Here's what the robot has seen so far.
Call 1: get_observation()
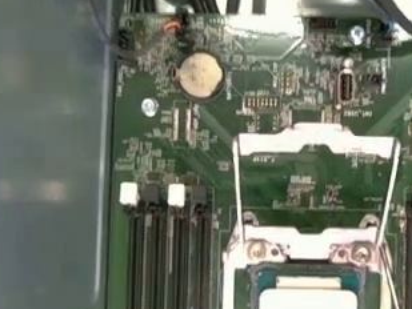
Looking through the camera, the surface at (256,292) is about 23.2 cm away.
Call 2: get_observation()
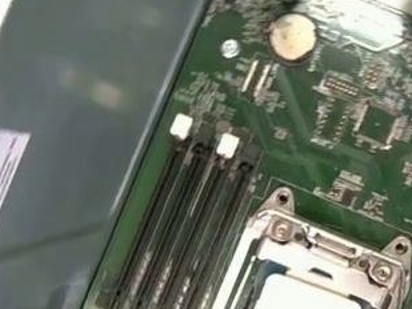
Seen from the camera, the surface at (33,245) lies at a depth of 16.8 cm.
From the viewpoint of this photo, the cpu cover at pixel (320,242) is 22.0 cm away.
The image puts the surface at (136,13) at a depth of 17.2 cm.
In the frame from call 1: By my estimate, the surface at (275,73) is 24.2 cm from the camera.
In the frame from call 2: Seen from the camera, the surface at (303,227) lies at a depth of 22.2 cm.
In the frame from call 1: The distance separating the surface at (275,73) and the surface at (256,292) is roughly 9.9 cm.
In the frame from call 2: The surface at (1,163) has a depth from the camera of 13.0 cm.
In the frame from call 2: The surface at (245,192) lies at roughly 22.9 cm from the camera.
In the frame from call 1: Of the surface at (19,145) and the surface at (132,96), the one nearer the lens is the surface at (19,145).
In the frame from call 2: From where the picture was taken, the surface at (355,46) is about 22.7 cm away.
